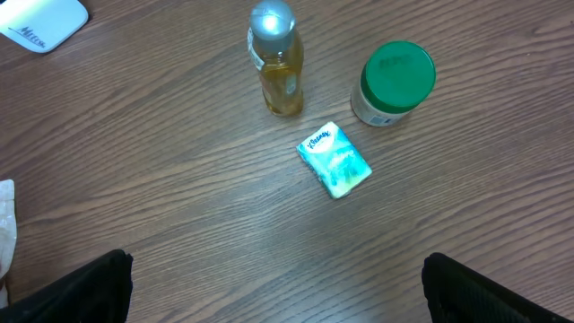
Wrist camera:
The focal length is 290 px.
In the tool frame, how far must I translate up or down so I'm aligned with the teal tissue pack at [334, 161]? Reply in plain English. The up/down offset of the teal tissue pack at [334, 161] from the tool axis, in the end effector's frame, is 2.5 in down.
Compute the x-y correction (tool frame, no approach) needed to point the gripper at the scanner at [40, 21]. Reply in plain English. The in-plane displacement between the gripper axis and the scanner at [40, 21] amounts to 11.6 in to the left and 3.1 in up.
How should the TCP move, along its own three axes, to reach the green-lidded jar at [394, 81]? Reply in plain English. The fingertips will meet the green-lidded jar at [394, 81] after a gripper-frame move of 4.0 in to the right, 1.0 in up and 8.1 in forward.
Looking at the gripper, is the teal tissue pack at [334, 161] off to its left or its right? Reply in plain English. Compared with the jaws, the teal tissue pack at [334, 161] is off to the right.
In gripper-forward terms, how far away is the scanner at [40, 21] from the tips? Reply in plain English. The gripper's remaining advance to be level with the scanner at [40, 21] is 12.2 in.
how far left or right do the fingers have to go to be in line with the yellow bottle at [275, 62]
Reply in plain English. Laterally, the yellow bottle at [275, 62] lies away from the gripper tips by 0.3 in to the left.
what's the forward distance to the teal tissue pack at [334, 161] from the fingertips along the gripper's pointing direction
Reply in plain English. Ignoring sideways offset, the teal tissue pack at [334, 161] is ahead of the fingertips along the tool axis by 8.7 in.
